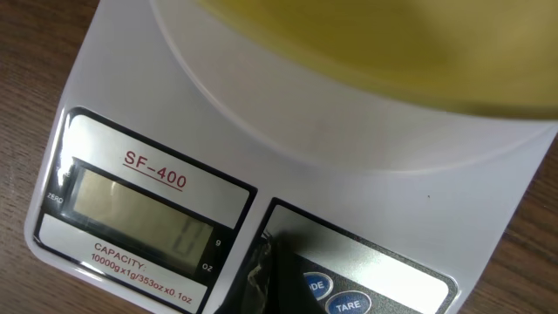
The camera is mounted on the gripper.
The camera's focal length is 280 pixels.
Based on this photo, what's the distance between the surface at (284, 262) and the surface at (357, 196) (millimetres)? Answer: 32
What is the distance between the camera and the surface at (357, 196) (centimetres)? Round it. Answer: 9
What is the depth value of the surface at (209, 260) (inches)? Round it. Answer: 4
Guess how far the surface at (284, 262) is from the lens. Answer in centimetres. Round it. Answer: 8
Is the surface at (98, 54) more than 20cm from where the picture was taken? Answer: No
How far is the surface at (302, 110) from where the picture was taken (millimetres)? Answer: 78
